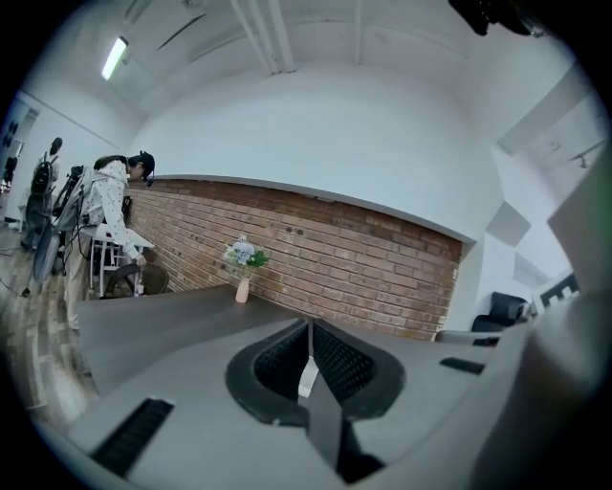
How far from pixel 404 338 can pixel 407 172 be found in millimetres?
953

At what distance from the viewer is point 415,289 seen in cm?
70.8

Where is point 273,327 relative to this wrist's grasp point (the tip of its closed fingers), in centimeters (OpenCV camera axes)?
(-14.8, 28.6, 43.0)

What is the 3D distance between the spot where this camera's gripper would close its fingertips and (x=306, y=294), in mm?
724

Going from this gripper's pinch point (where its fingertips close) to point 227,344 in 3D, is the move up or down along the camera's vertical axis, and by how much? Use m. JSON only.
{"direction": "down", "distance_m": 0.244}

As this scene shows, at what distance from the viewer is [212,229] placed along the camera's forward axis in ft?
3.085

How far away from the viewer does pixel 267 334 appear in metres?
0.477

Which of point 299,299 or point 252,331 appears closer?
point 252,331

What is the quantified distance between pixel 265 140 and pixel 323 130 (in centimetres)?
38.1

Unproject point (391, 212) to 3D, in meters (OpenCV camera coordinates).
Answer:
(0.448, -0.175, 0.701)

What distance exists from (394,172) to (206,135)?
1.490m

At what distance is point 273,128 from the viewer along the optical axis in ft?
2.652

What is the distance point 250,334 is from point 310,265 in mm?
474

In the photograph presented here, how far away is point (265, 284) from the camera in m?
0.838

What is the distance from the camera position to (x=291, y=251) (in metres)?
0.838

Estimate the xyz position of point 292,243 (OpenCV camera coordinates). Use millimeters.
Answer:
(-93, -11, 842)

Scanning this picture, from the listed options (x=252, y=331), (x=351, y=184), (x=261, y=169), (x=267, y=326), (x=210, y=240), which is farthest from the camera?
(x=210, y=240)

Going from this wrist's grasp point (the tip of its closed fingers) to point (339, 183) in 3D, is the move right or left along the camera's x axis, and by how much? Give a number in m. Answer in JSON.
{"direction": "right", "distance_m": 0.157}

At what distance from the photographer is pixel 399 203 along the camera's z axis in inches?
25.57

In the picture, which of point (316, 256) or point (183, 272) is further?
point (183, 272)

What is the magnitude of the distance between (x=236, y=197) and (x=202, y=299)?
2.305 feet

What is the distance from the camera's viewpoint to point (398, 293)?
723mm

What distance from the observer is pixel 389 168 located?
2.207 feet

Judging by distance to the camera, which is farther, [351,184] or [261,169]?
[261,169]

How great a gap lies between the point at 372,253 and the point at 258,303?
68.3 centimetres

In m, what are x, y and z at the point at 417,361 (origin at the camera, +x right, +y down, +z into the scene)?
(0.481, 0.510, 0.439)

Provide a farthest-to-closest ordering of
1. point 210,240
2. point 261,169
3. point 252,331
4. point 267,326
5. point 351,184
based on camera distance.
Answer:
point 210,240 > point 261,169 > point 351,184 > point 267,326 > point 252,331
